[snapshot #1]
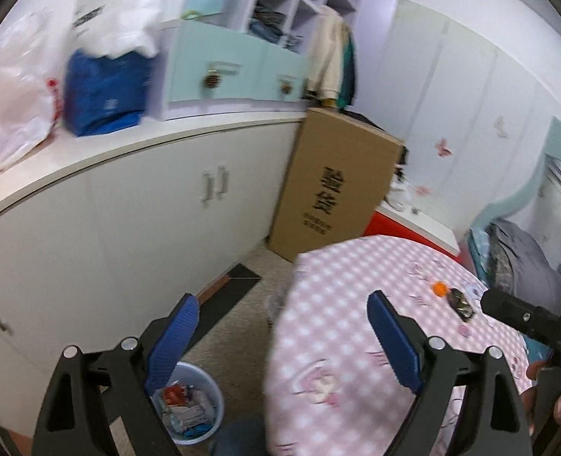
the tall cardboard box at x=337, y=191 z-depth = 40.6 in
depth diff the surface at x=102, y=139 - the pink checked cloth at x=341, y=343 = 5.7 in
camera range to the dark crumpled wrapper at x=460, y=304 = 12.1 in
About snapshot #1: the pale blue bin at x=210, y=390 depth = 22.0 in
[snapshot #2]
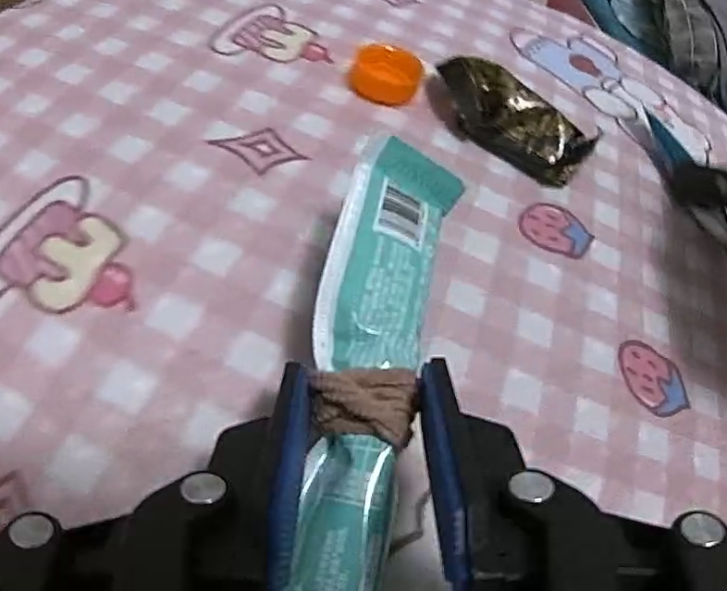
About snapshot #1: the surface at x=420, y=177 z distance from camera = 55.4 in
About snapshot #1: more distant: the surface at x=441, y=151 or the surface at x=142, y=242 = The surface at x=441, y=151
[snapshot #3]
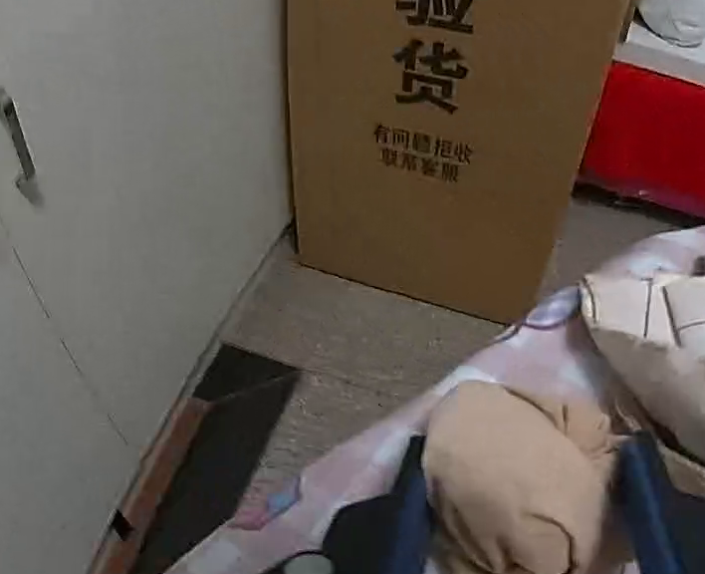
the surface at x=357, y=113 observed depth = 34.4 in
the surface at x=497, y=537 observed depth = 3.9 in
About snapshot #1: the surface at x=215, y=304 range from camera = 39.9 in
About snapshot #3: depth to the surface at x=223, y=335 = 39.3 in
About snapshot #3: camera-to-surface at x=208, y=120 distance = 30.2 in
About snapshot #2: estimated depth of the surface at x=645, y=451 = 6.2 in
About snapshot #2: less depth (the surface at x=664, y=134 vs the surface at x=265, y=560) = The surface at x=265, y=560
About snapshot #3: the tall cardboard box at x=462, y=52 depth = 29.2 in
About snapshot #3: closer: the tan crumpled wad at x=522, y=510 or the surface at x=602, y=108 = The tan crumpled wad at x=522, y=510
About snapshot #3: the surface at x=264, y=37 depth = 32.1 in
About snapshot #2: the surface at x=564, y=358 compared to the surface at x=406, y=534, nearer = The surface at x=406, y=534
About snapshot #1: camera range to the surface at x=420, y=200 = 58.0 in
